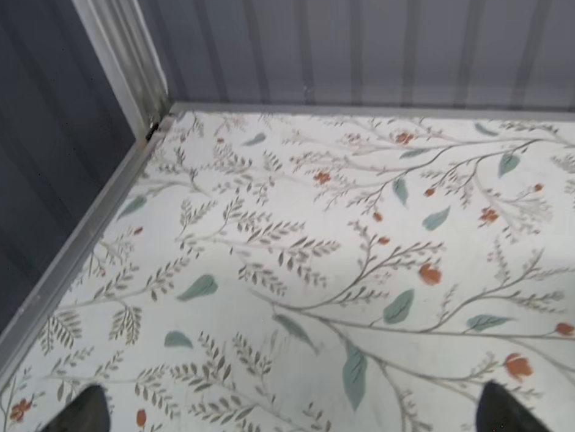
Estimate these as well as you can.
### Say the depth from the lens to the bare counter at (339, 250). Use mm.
Roughly 329 millimetres.

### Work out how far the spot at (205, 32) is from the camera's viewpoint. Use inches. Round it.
Somewhere near 18 inches.

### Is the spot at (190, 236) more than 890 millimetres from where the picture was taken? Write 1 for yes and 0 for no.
0

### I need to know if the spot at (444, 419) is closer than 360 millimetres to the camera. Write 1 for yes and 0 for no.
1

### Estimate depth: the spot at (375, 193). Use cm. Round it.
36 centimetres or so.

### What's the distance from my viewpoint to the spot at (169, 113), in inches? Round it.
Its depth is about 21 inches.

